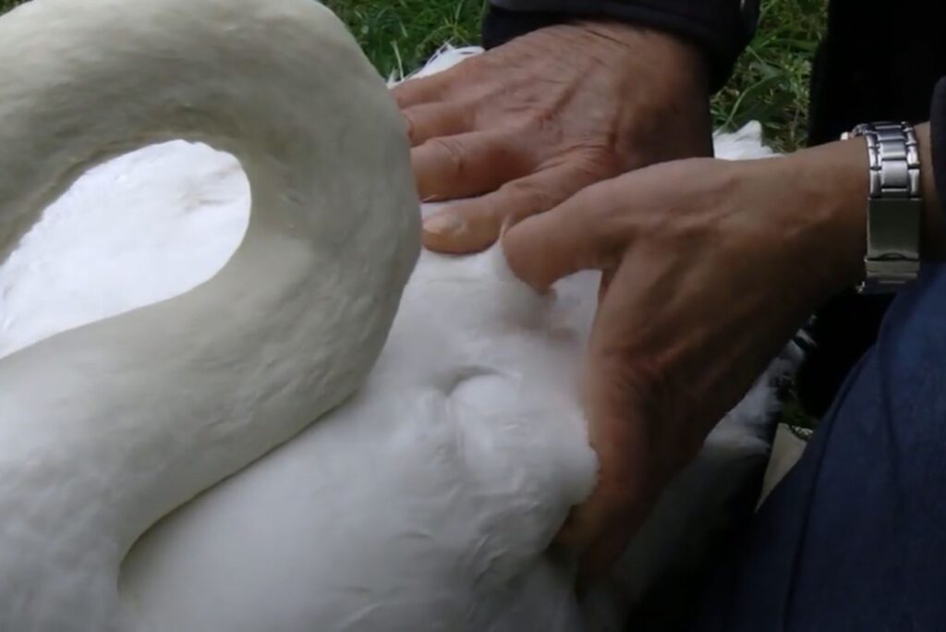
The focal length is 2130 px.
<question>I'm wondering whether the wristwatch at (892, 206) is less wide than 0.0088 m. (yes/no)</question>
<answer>No</answer>
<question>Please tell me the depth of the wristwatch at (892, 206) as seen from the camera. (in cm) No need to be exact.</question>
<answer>About 80 cm</answer>
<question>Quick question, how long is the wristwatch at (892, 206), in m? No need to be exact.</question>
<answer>About 0.06 m</answer>
